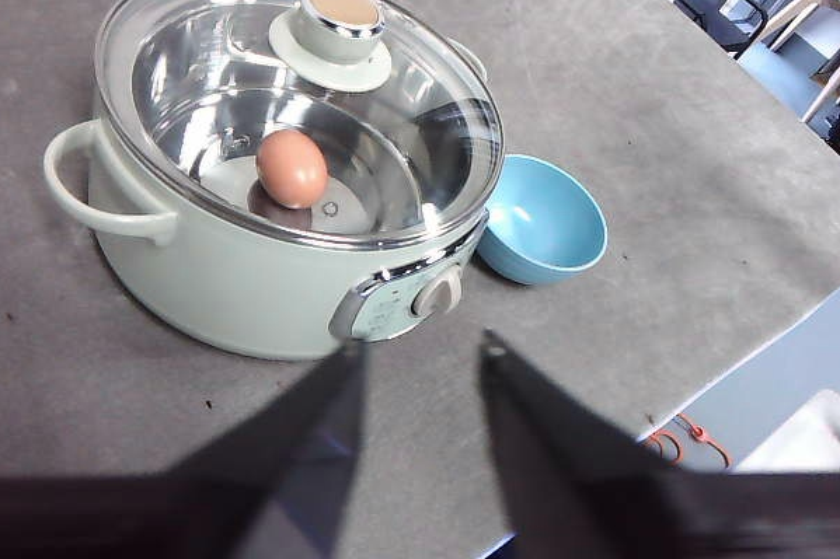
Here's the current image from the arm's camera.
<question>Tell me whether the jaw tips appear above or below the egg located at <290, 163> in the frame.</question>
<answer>below</answer>
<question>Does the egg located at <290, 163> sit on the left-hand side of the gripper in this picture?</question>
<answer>yes</answer>
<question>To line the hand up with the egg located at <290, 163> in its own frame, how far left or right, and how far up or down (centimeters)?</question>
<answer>left: 8.3 cm and down: 3.1 cm</answer>
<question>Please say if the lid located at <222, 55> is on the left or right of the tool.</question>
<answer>left</answer>
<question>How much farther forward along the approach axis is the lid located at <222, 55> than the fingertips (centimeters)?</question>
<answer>32.1 cm</answer>
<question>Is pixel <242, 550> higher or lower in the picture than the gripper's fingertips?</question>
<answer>lower</answer>
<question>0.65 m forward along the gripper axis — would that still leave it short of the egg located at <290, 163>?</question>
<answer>no</answer>
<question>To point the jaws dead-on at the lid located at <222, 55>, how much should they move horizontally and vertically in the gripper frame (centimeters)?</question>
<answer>left: 13.4 cm and up: 2.8 cm</answer>
